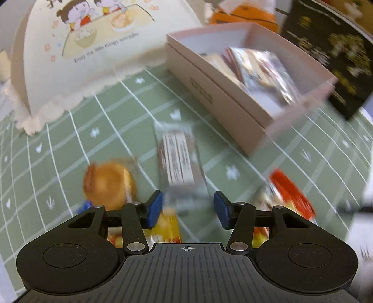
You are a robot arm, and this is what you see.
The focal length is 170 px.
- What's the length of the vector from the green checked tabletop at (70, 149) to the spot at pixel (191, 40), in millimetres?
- 244 millimetres
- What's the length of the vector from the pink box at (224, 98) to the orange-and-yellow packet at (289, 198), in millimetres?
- 123 millimetres
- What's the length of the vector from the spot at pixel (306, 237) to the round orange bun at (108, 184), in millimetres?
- 157 millimetres
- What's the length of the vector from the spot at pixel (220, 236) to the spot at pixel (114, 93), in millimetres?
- 239 millimetres
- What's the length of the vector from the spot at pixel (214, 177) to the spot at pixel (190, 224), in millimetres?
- 53 millimetres
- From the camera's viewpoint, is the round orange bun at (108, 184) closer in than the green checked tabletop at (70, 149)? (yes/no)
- yes
